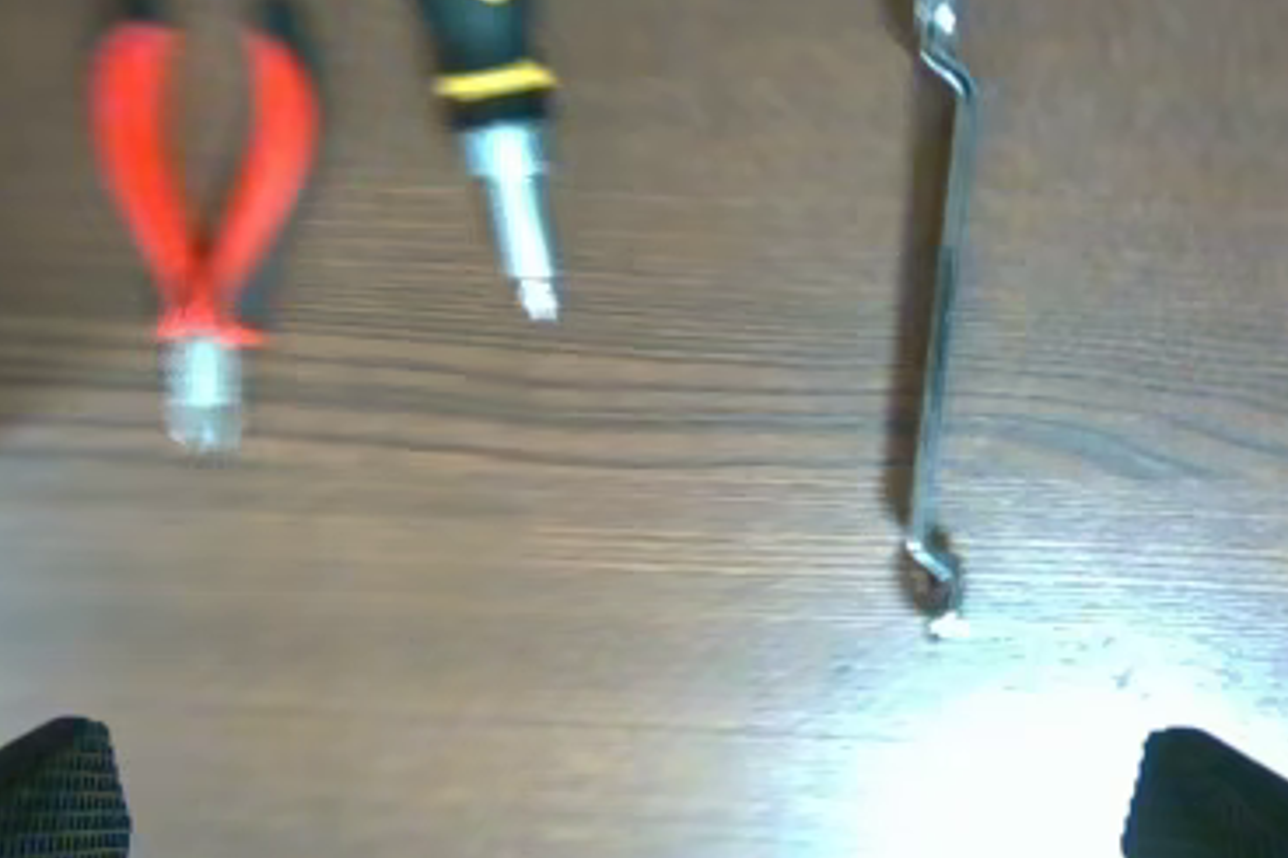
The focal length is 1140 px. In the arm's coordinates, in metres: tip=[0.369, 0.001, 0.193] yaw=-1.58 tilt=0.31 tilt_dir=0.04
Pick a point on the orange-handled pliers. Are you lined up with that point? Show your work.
Orange-handled pliers: at (201, 264)
Where the gripper would land: (639, 414)
Gap right in the picture ≈ -0.109 m
Gap up in the picture ≈ 0.038 m
Picture right, in the arm's axes = (cos(yaw), sin(yaw)) = (cos(-1.58), sin(-1.58)) = (-0.009, -1.000)
Picture up, in the arm's axes = (-sin(yaw), cos(yaw)) = (1.000, -0.009)
Move = gap right · picture right + gap up · picture up = -0.109 · (-0.009, -1.000) + 0.038 · (1.000, -0.009) = (0.039, 0.109) m
Target = tip + move = (0.369, 0.001) + (0.039, 0.109) = (0.408, 0.110) m
Length of the move = √(0.039² + 0.109²) = 0.116 m
Lined up (within 0.02 m)? 0.116 ≥ 0.02, so no
